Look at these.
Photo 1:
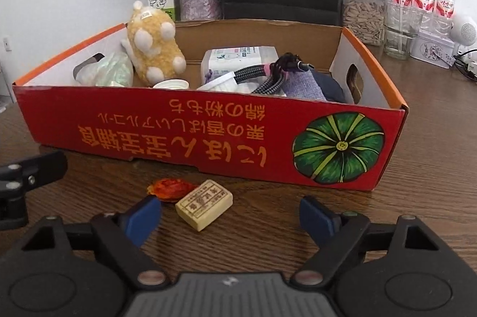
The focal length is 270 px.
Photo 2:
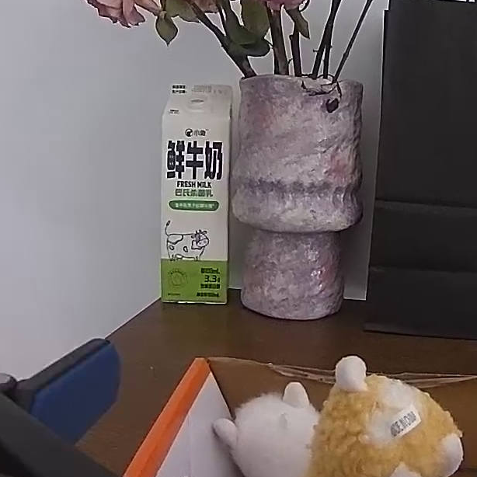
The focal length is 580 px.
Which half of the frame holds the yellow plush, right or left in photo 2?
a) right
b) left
a)

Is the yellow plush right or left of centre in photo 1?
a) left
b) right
a)

